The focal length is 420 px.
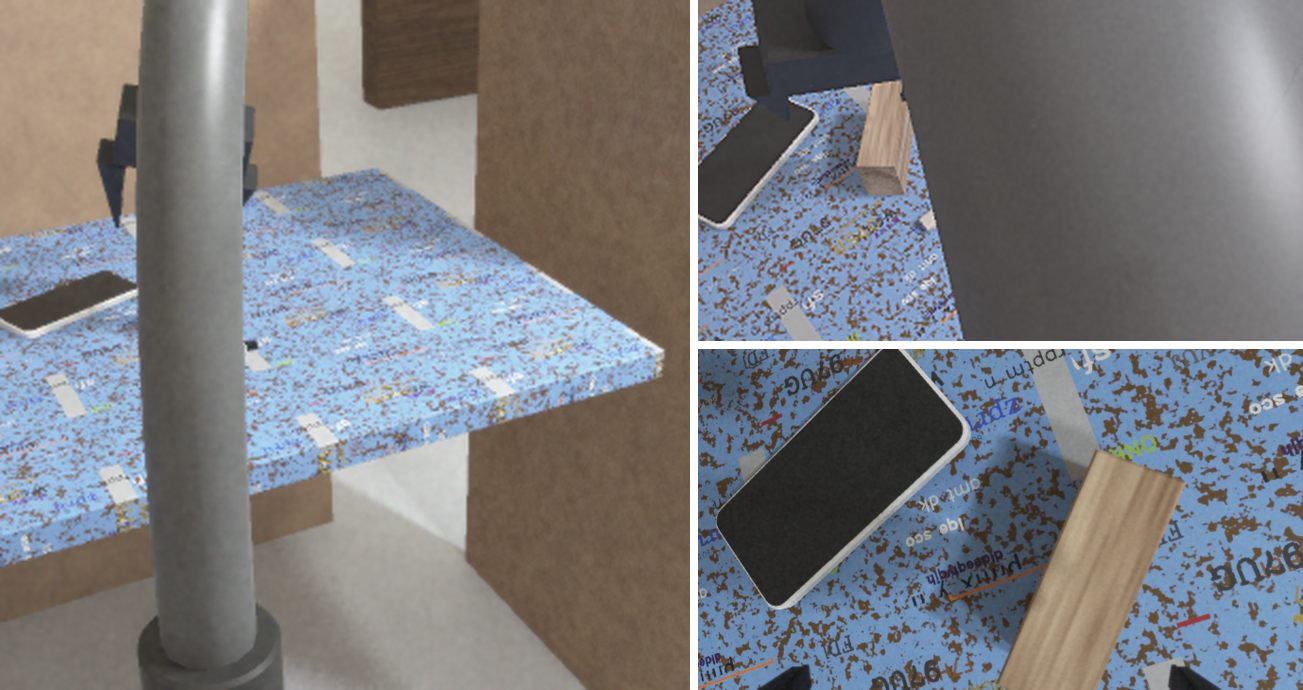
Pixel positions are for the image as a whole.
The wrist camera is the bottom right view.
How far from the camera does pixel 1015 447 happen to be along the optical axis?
0.207 meters

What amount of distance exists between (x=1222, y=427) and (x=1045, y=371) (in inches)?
3.32

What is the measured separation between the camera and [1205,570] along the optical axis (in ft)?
0.606

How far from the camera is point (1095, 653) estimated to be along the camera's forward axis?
0.146 m

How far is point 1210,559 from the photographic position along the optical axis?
7.27 inches

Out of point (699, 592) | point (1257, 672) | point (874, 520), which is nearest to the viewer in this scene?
point (1257, 672)

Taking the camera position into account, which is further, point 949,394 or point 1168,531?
point 949,394

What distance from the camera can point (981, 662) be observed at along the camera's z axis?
20.4 cm

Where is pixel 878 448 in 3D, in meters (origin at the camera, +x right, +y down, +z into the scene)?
(-0.061, -0.036, 0.214)

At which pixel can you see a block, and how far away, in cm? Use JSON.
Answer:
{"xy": [1091, 576], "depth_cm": 14.8}

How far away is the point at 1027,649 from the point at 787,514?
0.491 ft

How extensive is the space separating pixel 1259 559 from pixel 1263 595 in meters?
0.016

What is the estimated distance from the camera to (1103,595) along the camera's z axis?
147mm

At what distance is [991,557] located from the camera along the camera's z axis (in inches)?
8.11

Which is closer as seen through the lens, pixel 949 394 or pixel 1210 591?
pixel 1210 591

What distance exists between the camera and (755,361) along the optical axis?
9.59 inches

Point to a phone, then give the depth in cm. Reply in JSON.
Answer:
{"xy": [841, 476], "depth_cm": 21.7}

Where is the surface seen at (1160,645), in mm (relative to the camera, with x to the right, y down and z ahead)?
(71, 55, 187)

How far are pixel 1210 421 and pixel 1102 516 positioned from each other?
82mm
